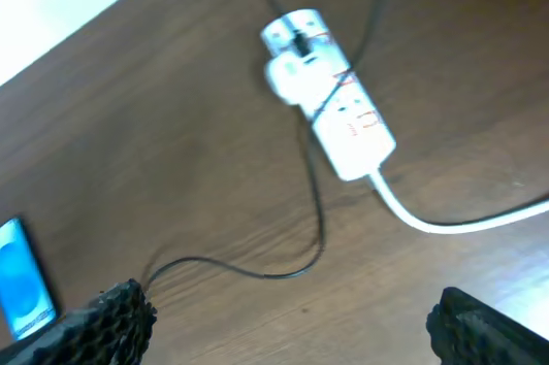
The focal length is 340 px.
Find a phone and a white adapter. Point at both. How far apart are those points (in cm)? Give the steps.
Phone: pixel (19, 283), depth ≈ 45.1 cm
White adapter: pixel (353, 133), depth ≈ 35.9 cm
Gap across the image ≈ 47.7 cm
Depth gap = 45.1 − 35.9 = 9.2 cm
Total distance = √(gap across the image² + depth gap²) = √(47.7² + 9.2²) = 48.6 cm
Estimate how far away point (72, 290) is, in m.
0.44
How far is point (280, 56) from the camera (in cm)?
35.4
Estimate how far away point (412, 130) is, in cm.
37.3
